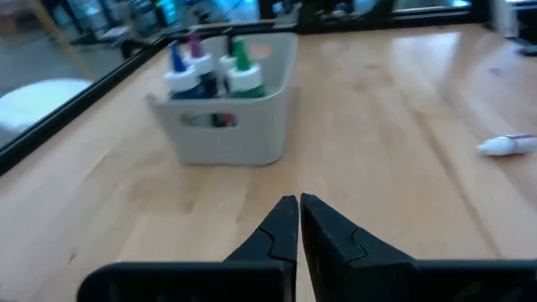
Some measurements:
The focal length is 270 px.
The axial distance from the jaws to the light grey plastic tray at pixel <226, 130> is 14.9 centimeters.
